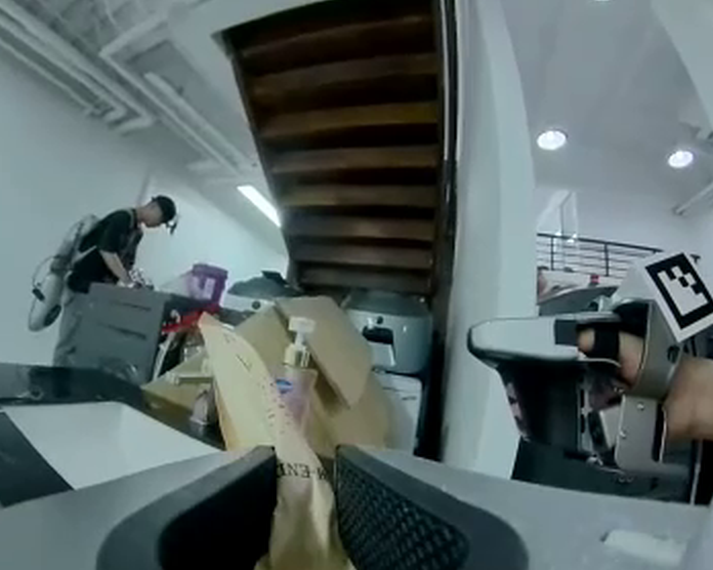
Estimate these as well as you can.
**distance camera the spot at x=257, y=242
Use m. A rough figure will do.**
Roughly 4.8 m

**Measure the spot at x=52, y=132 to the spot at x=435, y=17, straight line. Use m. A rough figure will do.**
Roughly 2.8 m

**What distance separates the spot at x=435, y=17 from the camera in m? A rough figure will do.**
Roughly 1.3 m

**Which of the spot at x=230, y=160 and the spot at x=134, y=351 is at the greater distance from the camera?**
The spot at x=230, y=160

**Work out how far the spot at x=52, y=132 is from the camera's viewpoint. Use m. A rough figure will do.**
Roughly 1.6 m

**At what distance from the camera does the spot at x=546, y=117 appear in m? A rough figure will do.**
Roughly 4.7 m

